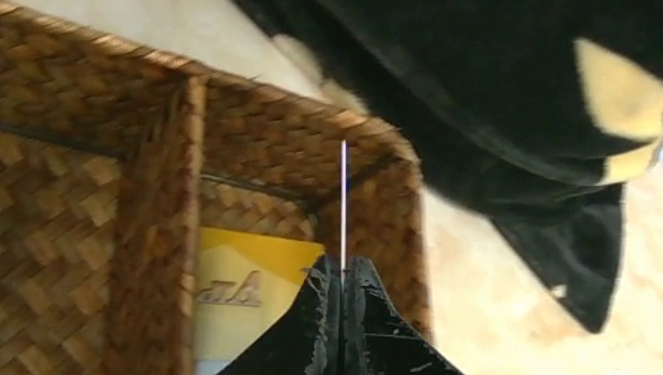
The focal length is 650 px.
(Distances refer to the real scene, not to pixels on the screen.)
The direct distance between pixel (514, 182) and pixel (459, 139) works out to 1.9 inches.
The direct distance between pixel (559, 238) and pixel (27, 220) works out to 13.0 inches.
The direct distance between pixel (119, 289) and pixel (440, 322) works out to 7.2 inches.
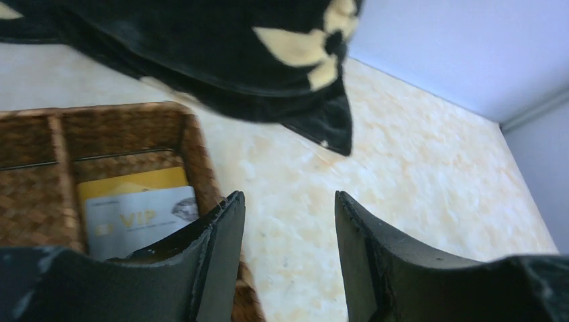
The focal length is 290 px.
The direct distance between pixel (247, 63) and pixel (398, 210) works out to 11.6 inches.
The direct distance between pixel (439, 61) and pixel (364, 53) works out to 6.4 inches.
The direct distance between pixel (256, 78) and pixel (480, 121) works out to 25.2 inches.
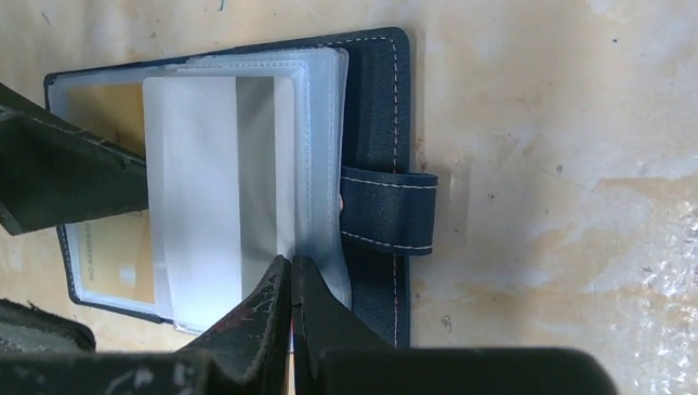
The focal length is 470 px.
The direct distance between pixel (22, 180) and pixel (131, 45) works out to 2.6 inches.
The direct distance between pixel (318, 282) and pixel (610, 328) works out to 3.0 inches.
The direct distance between pixel (511, 334) and pixel (423, 377) works out to 4.4 inches.
